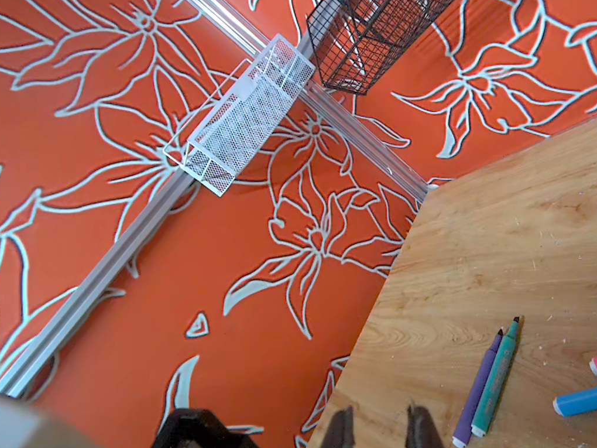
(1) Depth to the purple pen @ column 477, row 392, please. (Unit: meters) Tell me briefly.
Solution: The camera is 0.396 metres from the purple pen @ column 477, row 392.
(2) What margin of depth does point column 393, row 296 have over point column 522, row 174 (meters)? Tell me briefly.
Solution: 0.163 metres farther.
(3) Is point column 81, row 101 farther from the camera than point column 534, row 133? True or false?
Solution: True.
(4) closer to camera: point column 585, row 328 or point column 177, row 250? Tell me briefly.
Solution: Point column 585, row 328 is in front.
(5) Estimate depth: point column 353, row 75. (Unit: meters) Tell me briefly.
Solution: It's roughly 0.762 metres from the lens.
